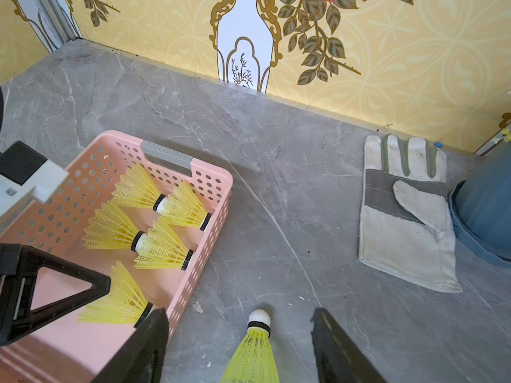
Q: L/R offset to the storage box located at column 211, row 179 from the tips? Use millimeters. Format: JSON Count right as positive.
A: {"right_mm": -33}
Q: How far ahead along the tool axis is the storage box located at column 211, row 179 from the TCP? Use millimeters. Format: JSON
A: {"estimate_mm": 221}
